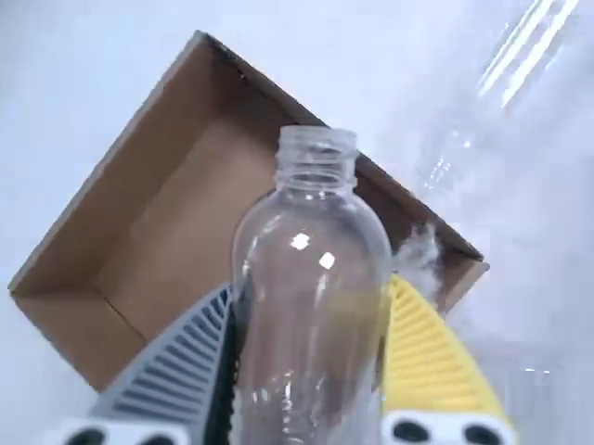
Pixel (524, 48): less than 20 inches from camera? Yes
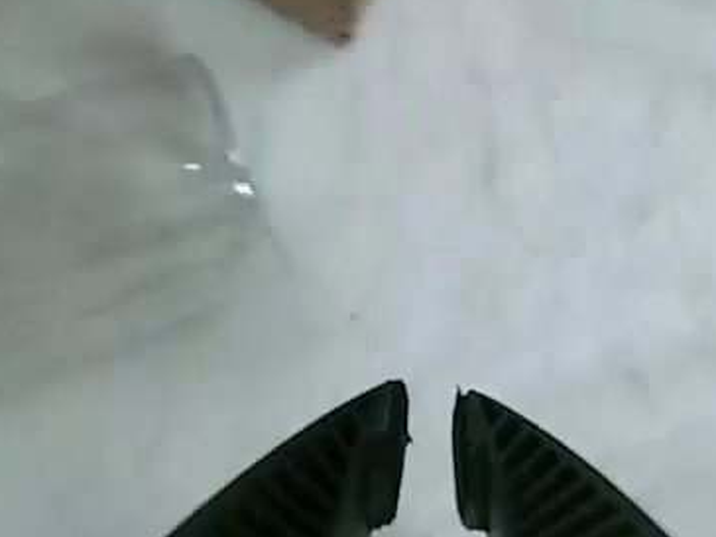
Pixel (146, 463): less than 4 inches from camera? No
